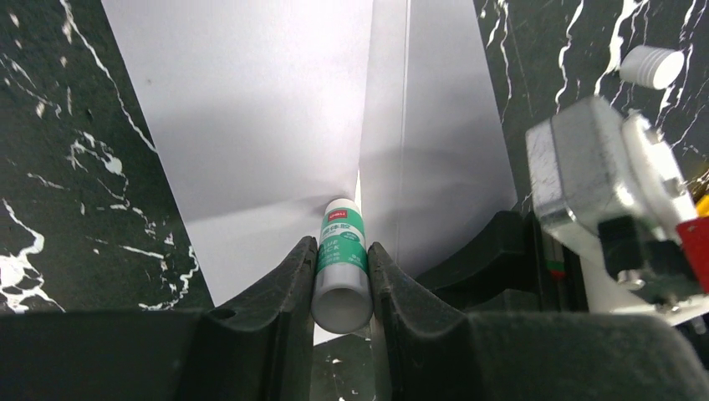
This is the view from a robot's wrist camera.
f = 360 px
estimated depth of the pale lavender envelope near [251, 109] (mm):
148
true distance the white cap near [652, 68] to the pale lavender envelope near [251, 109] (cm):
21.5
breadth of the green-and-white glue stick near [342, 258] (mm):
17
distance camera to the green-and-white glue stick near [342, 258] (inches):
4.8
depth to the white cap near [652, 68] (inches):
7.7
